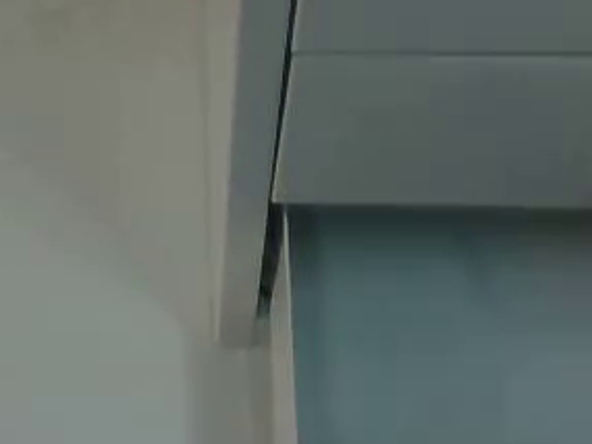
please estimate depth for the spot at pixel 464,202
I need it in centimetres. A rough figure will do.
47 centimetres
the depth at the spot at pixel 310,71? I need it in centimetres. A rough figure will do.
40 centimetres
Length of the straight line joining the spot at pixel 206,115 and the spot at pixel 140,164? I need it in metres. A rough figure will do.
0.05 metres
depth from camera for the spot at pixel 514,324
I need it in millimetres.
524 millimetres
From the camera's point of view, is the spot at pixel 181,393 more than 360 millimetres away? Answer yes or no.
Yes
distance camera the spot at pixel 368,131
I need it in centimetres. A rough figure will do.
43 centimetres
